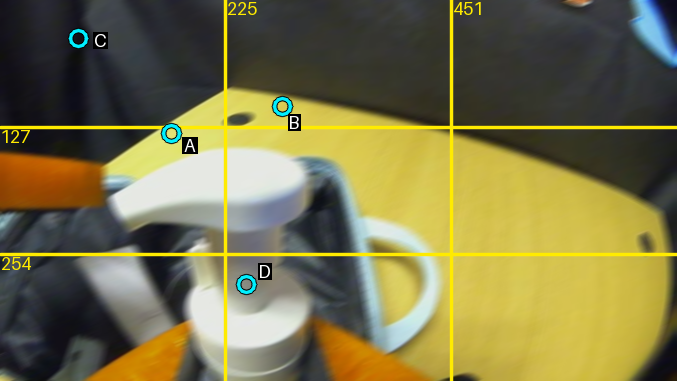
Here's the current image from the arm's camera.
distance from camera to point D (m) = 0.089
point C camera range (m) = 0.509
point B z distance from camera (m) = 0.623
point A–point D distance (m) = 0.571
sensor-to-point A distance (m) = 0.542
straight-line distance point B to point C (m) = 0.633
